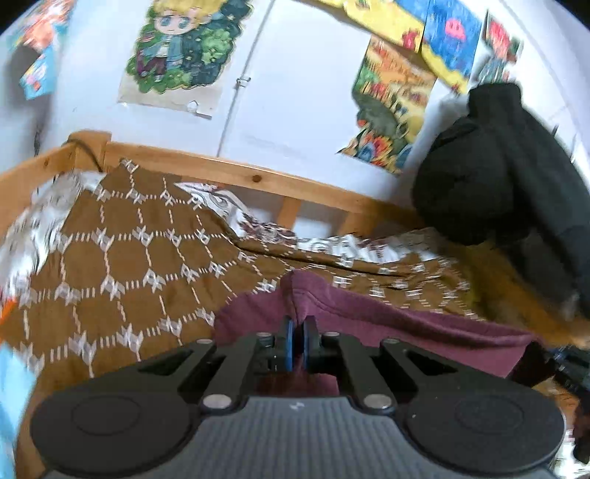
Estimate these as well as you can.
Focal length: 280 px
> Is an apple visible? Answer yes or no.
no
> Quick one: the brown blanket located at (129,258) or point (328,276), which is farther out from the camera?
The farther one is point (328,276).
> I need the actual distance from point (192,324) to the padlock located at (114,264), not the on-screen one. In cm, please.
This image doesn't seem to have a padlock in it.
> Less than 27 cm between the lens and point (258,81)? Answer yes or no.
no
